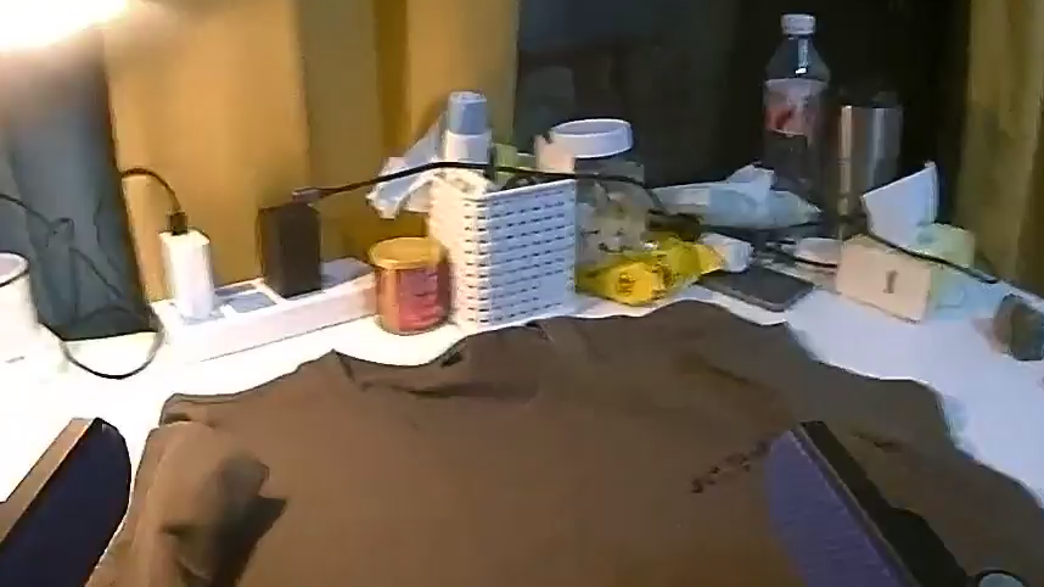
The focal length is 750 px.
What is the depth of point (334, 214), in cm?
62.2
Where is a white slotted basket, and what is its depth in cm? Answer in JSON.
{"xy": [508, 239], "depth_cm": 55.0}
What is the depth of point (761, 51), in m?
1.092
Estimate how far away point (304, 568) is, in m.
0.328
